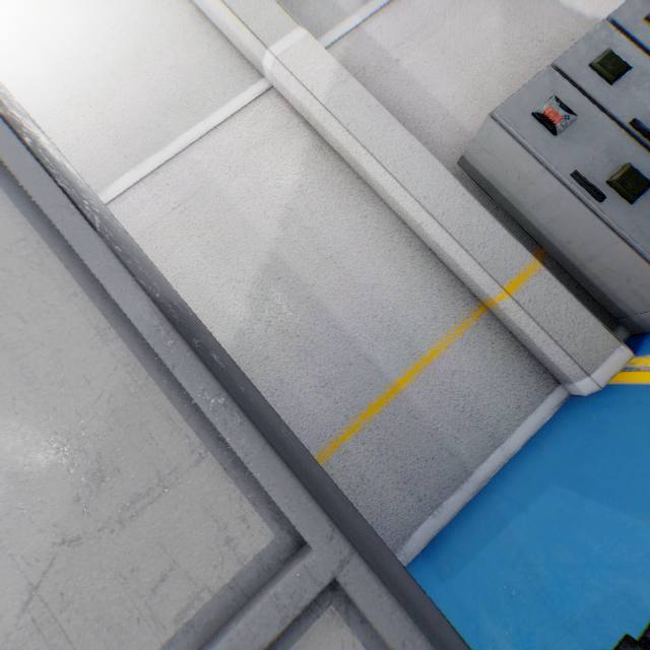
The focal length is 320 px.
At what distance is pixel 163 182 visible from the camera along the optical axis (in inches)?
119

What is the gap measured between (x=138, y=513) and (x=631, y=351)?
3.54 metres

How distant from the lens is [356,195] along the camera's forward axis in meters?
3.05

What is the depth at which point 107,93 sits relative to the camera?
3168mm

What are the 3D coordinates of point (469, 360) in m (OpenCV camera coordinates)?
(1.25, 0.30, 2.81)

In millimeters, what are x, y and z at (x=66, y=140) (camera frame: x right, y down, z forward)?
(-2442, -1741, 3070)

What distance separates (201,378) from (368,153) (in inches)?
112

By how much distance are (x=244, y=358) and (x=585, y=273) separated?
9.95 feet

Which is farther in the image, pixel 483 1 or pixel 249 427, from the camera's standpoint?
pixel 483 1

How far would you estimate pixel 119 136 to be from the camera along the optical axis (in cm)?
309

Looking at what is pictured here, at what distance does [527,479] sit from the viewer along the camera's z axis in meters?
2.34

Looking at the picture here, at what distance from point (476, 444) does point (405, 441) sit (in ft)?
1.94

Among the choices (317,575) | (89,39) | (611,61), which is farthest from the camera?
(89,39)

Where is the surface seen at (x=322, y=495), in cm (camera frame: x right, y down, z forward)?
(-1, 36, 69)

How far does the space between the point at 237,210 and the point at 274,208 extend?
1.13 ft

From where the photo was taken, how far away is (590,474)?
1.99 metres

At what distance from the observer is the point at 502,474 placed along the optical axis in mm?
2588

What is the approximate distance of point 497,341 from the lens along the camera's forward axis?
2.84 m

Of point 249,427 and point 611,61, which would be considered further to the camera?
point 611,61

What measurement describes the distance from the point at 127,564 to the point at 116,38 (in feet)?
15.1

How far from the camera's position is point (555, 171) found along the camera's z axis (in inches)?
96.5

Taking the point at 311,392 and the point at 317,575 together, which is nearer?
the point at 317,575

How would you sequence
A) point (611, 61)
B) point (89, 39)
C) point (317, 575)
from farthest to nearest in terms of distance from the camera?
1. point (89, 39)
2. point (611, 61)
3. point (317, 575)
